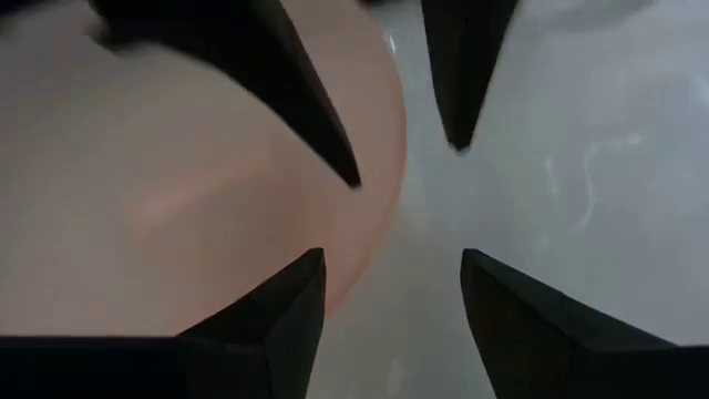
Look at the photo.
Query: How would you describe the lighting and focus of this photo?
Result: Dim and blurry
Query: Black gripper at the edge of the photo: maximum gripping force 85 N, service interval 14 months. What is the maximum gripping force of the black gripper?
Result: The black gripper's maximum gripping force is 85 N.
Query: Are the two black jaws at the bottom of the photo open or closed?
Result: They are open, with a gap between them.
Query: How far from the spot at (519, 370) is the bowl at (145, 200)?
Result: 216 mm
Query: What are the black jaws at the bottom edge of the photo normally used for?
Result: They are used for gripping and picking up objects.
